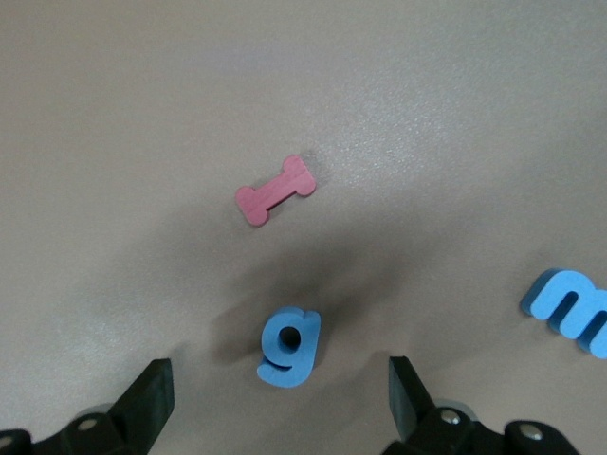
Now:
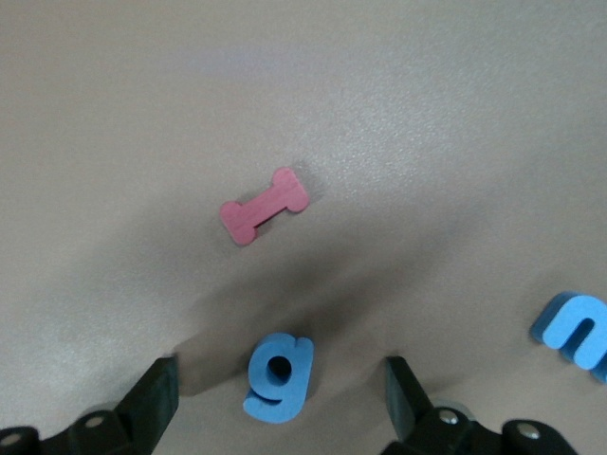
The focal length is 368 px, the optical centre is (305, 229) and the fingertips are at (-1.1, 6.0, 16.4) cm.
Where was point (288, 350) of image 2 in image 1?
[298, 322]
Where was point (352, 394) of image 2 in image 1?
[356, 373]
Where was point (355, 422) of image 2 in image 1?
[359, 398]
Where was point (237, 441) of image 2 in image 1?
[251, 405]
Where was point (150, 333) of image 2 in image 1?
[173, 307]
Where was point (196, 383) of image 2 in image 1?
[215, 352]
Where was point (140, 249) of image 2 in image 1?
[163, 232]
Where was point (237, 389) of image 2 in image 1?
[251, 357]
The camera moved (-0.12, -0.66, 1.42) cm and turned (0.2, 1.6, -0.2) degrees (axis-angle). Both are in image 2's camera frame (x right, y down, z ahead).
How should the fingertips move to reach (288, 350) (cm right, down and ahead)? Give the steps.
In image 1: (298, 322)
Lens distortion: small
Without the rotation = (298, 322) rotated by (-0.2, -1.6, 0.2) degrees = (287, 323)
Disparity in y = 323 - 350 = -27 px
Pixels from centre = 323 - 229 = 94 px
Depth = (focal length · move down - pixels from centre · move ahead) / disparity = (368 · (-0.66) - 94 · 1.42) / (-27) = (-242.88 - 133.48) / (-27) = -376.36 / (-27) = 13.9 cm
Right of the camera = (x - centre x) · depth / focal length = (288 - 305) · 13.9 / 368 = -0.6 cm
Down from the camera = (y - centre y) · depth / focal length = (350 - 229) · 13.9 / 368 = 4.6 cm
Offset = (right, down, depth) - fingertips = (-0.6, 4.6, 13.9) - (-1.1, 6.0, 16.4) = (0.5, -1.4, -2.5) cm
Is that point where the fingertips would close? maybe
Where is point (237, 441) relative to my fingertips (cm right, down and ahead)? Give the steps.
In image 1: (251, 405)
Lens distortion: small
Without the rotation = (251, 405) rotated by (-0.2, -1.6, 0.2) degrees = (240, 407)
Disparity in y = 407 - 441 = -34 px
Pixels from centre = 407 - 229 = 178 px
Depth = (focal length · move down - pixels from centre · move ahead) / disparity = (368 · (-0.66) - 178 · 1.42) / (-34) = (-242.88 - 252.76) / (-34) = -495.64 / (-34) = 14.6 cm
Right of the camera = (x - centre x) · depth / focal length = (237 - 305) · 14.6 / 368 = -2.7 cm
Down from the camera = (y - centre y) · depth / focal length = (441 - 229) · 14.6 / 368 = 8.4 cm
Offset = (right, down, depth) - fingertips = (-2.7, 8.4, 14.6) - (-1.1, 6.0, 16.4) = (-1.6, 2.4, -1.8) cm
Is that point where the fingertips would close? no
